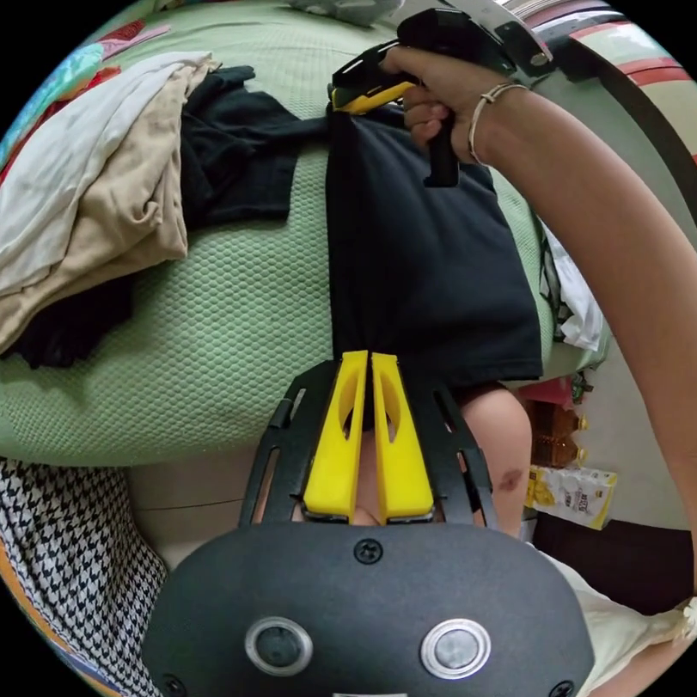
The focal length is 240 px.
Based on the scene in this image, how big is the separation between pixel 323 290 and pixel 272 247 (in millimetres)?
66

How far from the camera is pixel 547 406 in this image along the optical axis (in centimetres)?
102.5

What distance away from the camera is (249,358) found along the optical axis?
209 mm

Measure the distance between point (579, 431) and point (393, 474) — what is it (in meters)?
1.52

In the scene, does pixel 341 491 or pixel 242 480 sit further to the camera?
pixel 242 480

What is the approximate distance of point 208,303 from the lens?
0.642 ft

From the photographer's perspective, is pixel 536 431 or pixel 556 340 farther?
pixel 536 431

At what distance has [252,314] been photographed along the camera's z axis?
0.696 ft

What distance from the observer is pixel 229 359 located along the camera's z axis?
0.20 m

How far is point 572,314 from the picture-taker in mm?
339

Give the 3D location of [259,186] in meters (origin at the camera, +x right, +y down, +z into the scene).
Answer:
(-0.093, -0.163, 0.206)

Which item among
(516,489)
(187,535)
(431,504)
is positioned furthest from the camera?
(187,535)

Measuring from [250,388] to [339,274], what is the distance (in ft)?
0.46

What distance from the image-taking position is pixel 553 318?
0.38 m

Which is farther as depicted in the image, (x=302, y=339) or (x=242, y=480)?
(x=242, y=480)

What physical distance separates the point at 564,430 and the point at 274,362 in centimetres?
149.7

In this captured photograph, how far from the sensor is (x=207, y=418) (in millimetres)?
197

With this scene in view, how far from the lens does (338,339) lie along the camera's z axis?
235 millimetres

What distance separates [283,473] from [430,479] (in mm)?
46

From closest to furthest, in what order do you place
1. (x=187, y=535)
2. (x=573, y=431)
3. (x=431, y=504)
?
1. (x=431, y=504)
2. (x=187, y=535)
3. (x=573, y=431)

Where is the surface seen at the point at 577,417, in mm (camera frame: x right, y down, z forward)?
(1227, 347, 877)

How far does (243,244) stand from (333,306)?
107mm

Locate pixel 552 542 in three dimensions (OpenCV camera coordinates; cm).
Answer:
(142.3, 136.6, 93.0)
